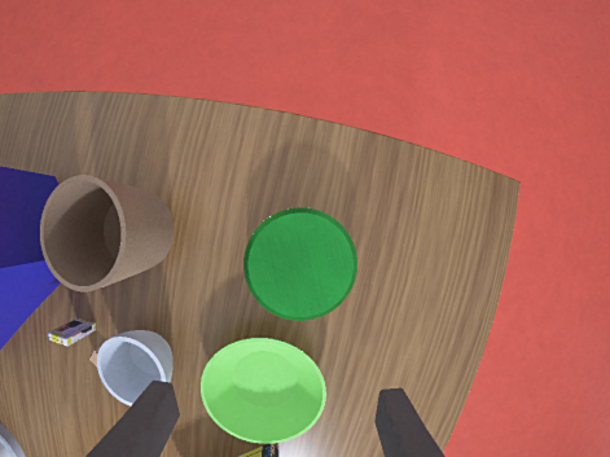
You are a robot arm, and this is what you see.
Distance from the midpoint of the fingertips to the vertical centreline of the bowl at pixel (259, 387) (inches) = 3.0
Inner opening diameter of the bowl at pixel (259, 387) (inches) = 3.9
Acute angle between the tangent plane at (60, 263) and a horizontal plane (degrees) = 89
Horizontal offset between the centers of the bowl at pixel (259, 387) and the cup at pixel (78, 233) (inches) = 6.9
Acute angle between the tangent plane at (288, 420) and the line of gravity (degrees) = 37
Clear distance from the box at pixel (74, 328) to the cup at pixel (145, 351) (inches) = 1.2
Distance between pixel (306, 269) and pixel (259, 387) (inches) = 4.9
